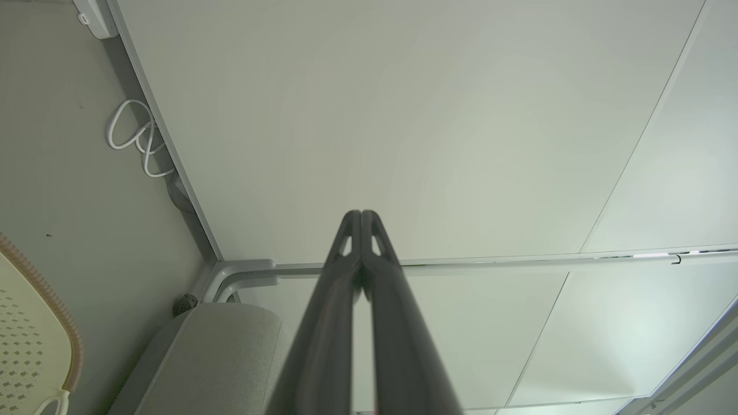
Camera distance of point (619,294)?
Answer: ~98 cm
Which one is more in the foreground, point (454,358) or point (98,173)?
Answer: point (98,173)
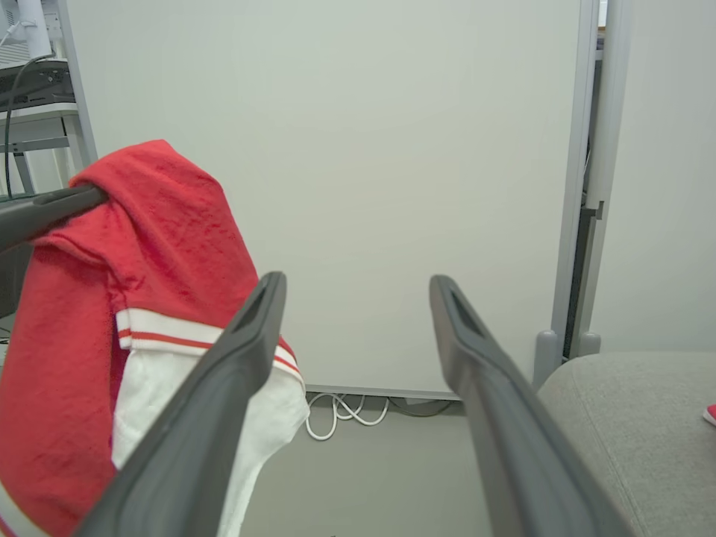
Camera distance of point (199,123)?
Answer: ~73 cm
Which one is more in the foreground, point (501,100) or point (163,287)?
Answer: point (163,287)
